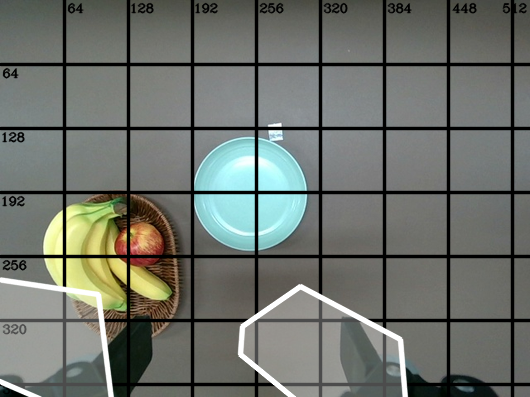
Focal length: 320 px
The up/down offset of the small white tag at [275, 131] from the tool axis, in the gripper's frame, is 6.0 in up.
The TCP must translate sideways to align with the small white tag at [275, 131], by 0.9 in right.
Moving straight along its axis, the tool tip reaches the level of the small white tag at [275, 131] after 16.3 in.
